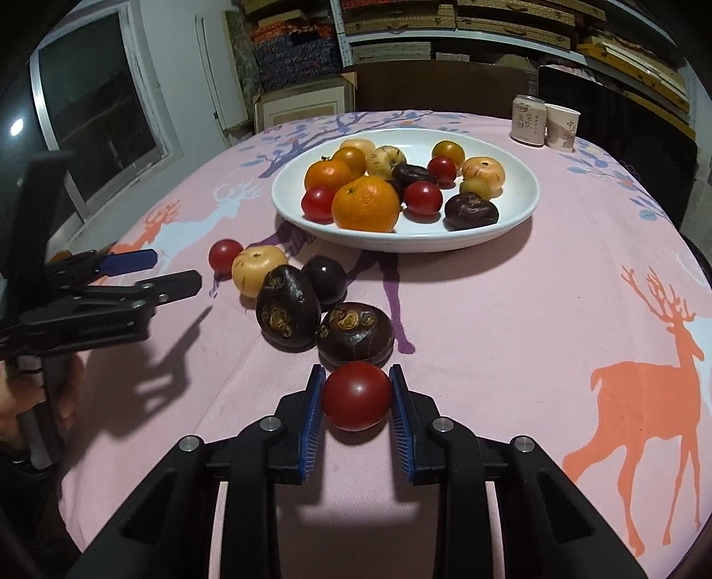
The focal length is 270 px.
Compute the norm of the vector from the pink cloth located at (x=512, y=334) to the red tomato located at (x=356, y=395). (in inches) 4.0
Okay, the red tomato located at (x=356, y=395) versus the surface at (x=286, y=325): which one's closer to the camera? red tomato located at (x=356, y=395)
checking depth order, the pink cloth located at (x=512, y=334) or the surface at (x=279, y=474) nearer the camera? surface at (x=279, y=474)
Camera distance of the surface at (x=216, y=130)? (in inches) 46.0
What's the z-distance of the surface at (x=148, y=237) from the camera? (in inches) 11.6
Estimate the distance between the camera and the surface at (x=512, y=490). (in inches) 2.0
